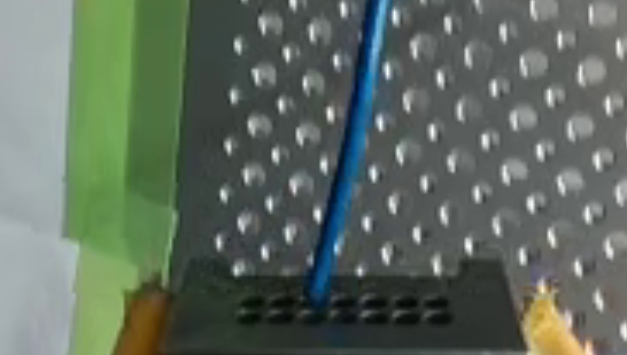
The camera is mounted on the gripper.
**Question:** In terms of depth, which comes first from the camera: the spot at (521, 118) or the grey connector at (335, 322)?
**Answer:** the grey connector at (335, 322)

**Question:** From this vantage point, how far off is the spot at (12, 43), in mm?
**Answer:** 433 mm

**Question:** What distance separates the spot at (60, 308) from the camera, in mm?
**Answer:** 449 mm

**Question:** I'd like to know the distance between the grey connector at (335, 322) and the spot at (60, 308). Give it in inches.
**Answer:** 13.8 in

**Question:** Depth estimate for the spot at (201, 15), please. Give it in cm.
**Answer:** 40.2 cm

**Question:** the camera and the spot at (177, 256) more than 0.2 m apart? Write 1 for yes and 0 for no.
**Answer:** 1

